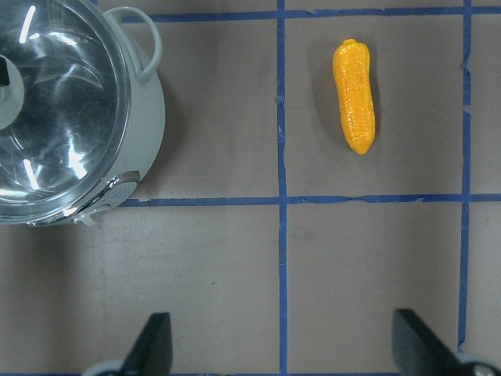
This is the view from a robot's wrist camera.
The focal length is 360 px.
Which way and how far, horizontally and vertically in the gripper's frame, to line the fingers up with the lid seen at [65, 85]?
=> left by 21.4 cm / up by 14.6 cm
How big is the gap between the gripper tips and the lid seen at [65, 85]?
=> 35.5 cm
